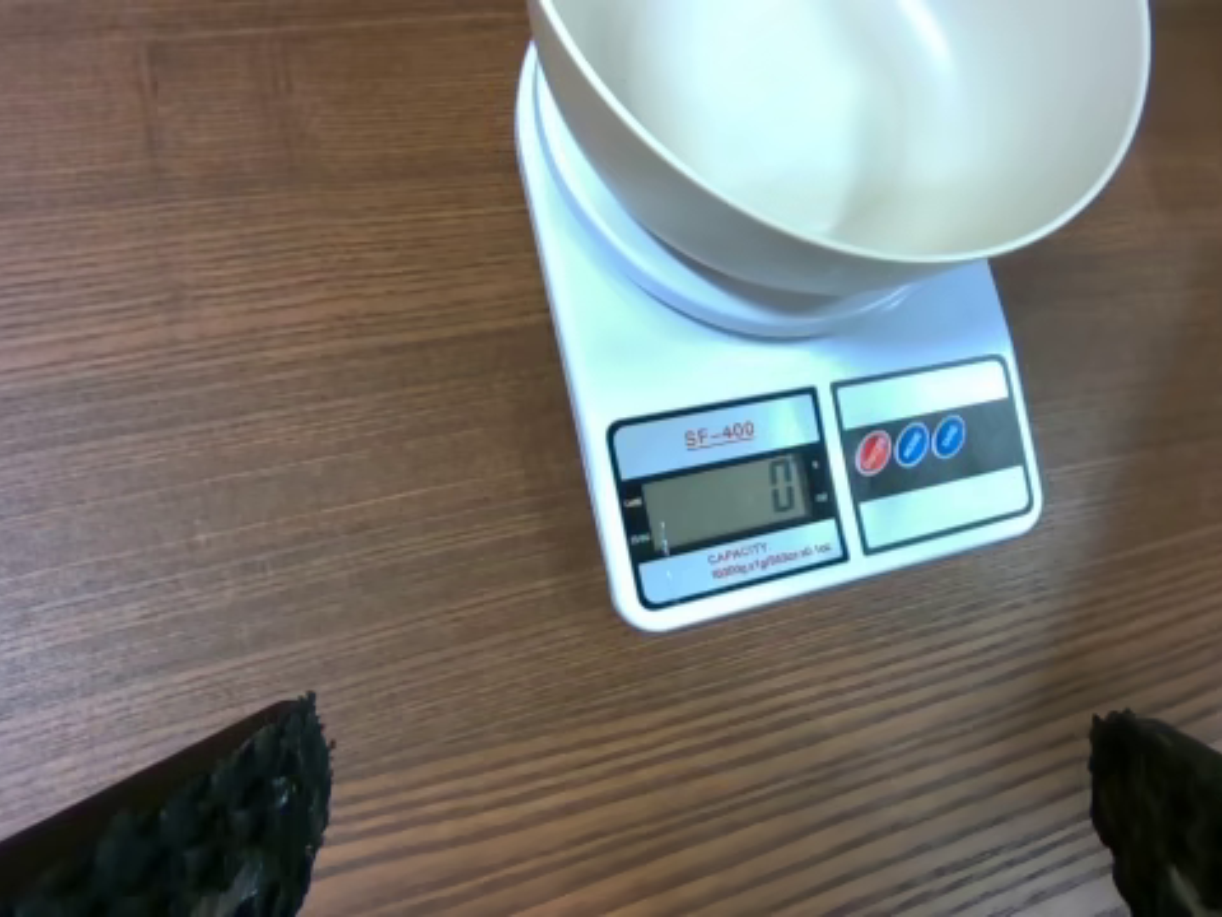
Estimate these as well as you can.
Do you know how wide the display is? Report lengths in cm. I'd put it at 2.0 centimetres.
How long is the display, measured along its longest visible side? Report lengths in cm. My estimate is 5.0 centimetres.
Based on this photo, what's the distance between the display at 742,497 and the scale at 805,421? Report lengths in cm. About 3.2 centimetres, straight-line.
